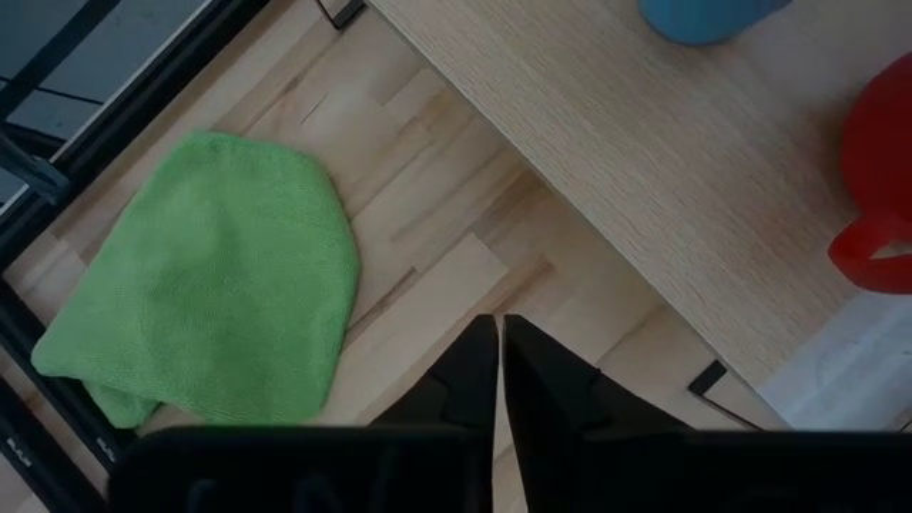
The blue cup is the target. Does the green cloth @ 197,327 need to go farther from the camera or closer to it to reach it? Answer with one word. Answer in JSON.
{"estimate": "closer"}

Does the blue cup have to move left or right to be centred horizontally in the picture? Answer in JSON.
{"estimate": "left"}

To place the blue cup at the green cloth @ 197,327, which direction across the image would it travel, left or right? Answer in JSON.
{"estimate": "left"}

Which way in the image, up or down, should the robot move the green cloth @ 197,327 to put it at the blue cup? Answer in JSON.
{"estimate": "up"}

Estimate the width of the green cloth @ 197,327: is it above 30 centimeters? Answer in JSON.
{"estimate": false}

